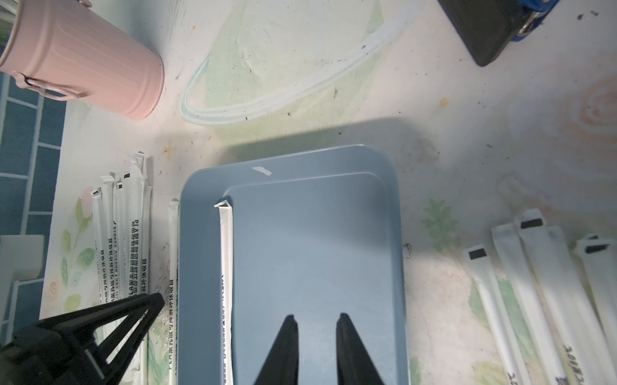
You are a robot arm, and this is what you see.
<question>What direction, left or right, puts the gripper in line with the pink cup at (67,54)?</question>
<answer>Left.</answer>
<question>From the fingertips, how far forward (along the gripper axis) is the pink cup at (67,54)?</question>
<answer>7.0 inches.</answer>
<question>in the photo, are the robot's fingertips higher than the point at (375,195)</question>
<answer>No.</answer>
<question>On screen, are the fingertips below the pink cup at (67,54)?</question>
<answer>Yes.</answer>
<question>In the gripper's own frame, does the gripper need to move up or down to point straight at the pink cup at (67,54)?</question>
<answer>Up.</answer>
